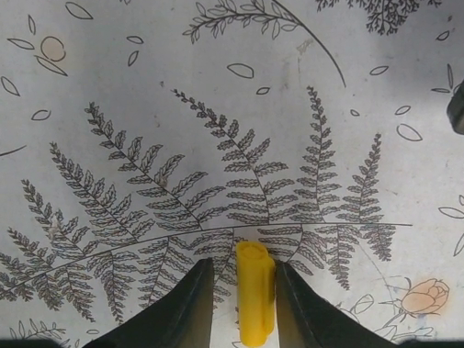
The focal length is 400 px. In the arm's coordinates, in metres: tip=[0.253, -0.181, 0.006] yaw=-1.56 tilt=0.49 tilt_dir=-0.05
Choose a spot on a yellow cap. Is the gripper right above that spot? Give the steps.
Yellow cap: at (255, 303)
Where the gripper would land: (246, 269)
Gap right in the image ≈ 0.003 m
Gap up in the image ≈ -0.012 m
Image right, in the arm's axes = (cos(yaw), sin(yaw)) = (cos(-1.56), sin(-1.56)) = (0.011, -1.000)
Image up, in the arm's axes = (-sin(yaw), cos(yaw)) = (1.000, 0.011)
Move = gap right × image right + gap up × image up = 0.003 × (0.011, -1.000) + (-0.012) × (1.000, 0.011) = (-0.012, -0.003) m
New position = tip + move = (0.253, -0.181) + (-0.012, -0.003) = (0.241, -0.184) m
Distance to move = √((-0.012)² + (-0.003)²) = 0.012 m
Lined up (within 0.02 m)? 0.012 < 0.02, so yes
